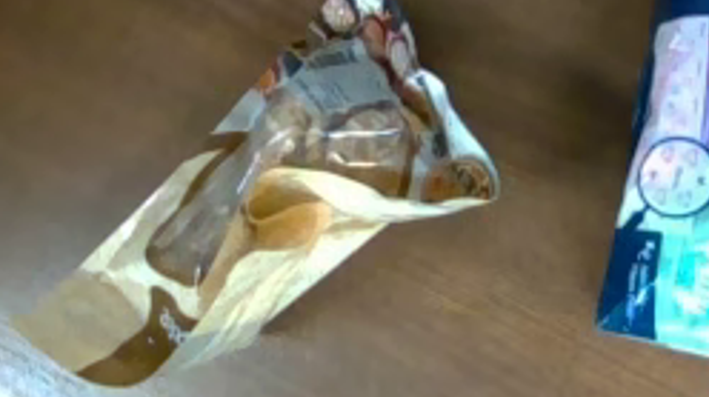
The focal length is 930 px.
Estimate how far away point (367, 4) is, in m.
0.402
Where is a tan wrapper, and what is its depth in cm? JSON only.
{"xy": [341, 155], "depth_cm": 36.2}
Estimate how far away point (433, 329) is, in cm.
39.9
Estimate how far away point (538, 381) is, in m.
0.383
